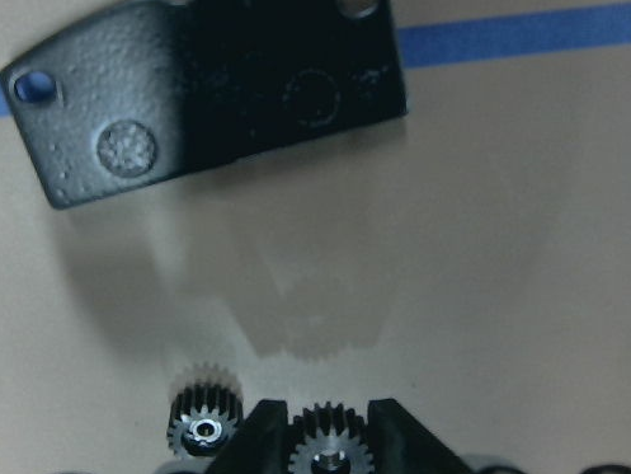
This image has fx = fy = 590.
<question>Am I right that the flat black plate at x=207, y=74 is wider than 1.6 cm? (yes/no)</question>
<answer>yes</answer>
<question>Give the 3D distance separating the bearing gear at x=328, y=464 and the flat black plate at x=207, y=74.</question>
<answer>9.8 cm</answer>
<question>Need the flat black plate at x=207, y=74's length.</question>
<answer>9.1 cm</answer>
